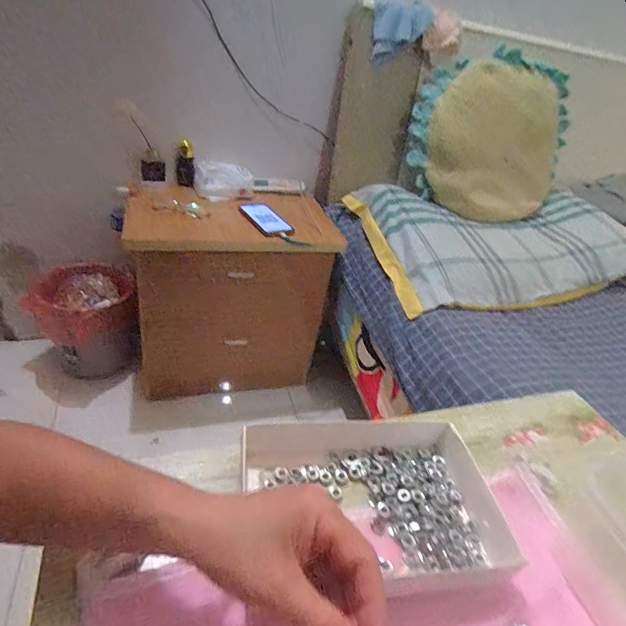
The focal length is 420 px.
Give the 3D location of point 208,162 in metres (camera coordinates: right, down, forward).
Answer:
(-0.263, -0.377, 1.058)

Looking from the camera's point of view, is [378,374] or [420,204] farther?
[420,204]

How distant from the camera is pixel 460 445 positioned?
40.7cm

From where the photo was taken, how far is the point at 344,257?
0.95 m

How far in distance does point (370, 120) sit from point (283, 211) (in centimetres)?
73.0

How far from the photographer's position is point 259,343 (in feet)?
3.28

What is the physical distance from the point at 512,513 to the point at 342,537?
0.23 metres

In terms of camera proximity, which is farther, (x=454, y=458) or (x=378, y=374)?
(x=378, y=374)

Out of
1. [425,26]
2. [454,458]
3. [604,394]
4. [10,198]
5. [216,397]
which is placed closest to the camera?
[454,458]

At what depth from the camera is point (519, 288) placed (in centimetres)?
92.8

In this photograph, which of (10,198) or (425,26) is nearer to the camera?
(10,198)

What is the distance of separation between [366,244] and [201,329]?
42.3 cm

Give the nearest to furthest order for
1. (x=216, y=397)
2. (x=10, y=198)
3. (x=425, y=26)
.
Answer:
(x=10, y=198) → (x=216, y=397) → (x=425, y=26)

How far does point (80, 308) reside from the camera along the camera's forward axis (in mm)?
886

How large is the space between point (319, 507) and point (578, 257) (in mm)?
1054

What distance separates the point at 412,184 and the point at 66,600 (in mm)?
1041

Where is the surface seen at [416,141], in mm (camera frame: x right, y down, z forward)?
(270, -448, 1103)

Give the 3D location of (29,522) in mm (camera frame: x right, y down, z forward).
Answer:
(-176, 130, 261)

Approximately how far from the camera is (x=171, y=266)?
85.6cm

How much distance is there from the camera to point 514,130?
1.08m

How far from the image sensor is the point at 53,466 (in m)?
0.26

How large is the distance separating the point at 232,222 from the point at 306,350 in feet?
1.11

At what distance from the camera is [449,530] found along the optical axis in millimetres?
355
